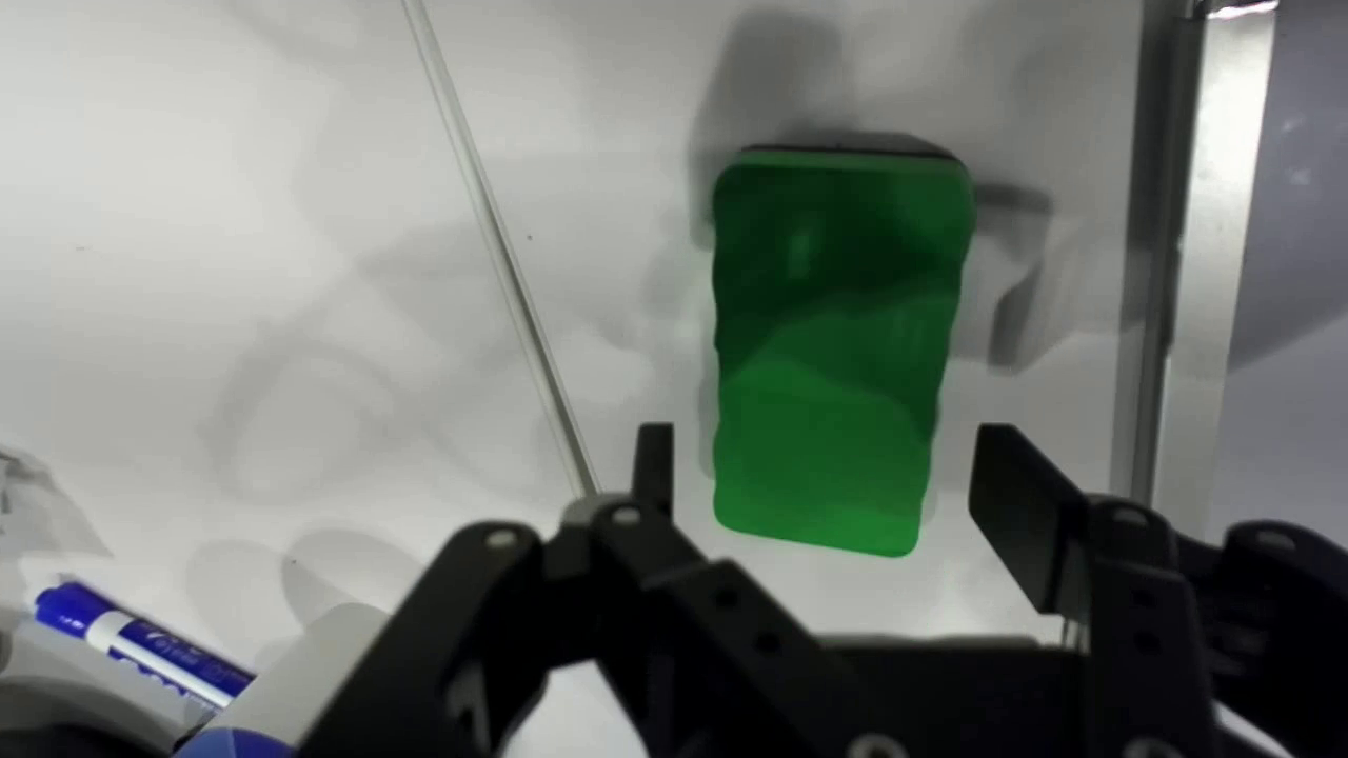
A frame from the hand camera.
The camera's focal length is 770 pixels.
(1) What width must the gripper clear to close on the green eraser seen at (845, 224)? Measure in inches.
Solution: Roughly 2.2 in.
(2) For the blue marker seen at (207, 680) and the green eraser seen at (845, 224), which is farther from the camera?
Solution: The blue marker.
